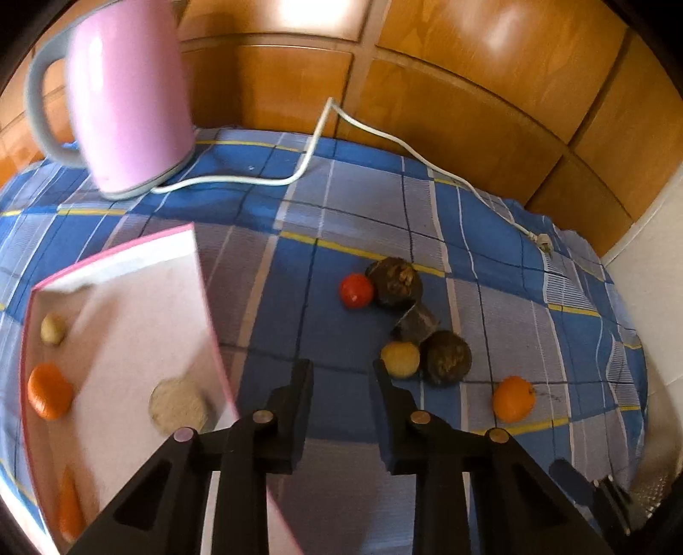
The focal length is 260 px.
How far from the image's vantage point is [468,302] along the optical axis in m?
0.237

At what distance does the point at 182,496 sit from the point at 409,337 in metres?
0.167

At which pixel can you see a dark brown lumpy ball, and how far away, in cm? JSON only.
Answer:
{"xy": [395, 283], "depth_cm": 19.9}

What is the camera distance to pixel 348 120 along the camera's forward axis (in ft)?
0.901

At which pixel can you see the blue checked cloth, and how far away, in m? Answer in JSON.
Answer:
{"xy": [491, 239], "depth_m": 0.293}

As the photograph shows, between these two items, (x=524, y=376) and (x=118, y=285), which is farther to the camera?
(x=524, y=376)

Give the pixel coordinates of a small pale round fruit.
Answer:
[53, 328]

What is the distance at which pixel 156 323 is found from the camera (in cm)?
15.6

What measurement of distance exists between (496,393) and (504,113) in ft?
1.287

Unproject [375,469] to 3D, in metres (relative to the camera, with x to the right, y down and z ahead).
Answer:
(0.024, 0.112, 0.143)

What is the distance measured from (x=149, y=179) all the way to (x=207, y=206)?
0.300ft

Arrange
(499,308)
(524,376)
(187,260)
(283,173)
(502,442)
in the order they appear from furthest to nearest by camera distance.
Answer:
1. (283,173)
2. (499,308)
3. (524,376)
4. (187,260)
5. (502,442)

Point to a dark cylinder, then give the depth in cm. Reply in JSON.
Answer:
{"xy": [416, 325], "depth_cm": 18.1}

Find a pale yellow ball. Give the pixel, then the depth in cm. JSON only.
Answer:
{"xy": [400, 359], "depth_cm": 17.1}

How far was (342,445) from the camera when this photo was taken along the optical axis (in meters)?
0.149

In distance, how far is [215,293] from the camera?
181 millimetres

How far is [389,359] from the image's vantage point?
0.568 feet

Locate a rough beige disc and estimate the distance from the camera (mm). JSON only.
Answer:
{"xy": [179, 406], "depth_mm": 112}

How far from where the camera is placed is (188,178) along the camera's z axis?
0.241 metres

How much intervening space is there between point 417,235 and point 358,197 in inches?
3.04

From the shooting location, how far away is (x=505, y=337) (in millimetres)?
228

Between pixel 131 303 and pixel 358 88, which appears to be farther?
pixel 358 88

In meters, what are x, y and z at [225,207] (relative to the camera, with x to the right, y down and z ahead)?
(-0.110, -0.086, 0.225)
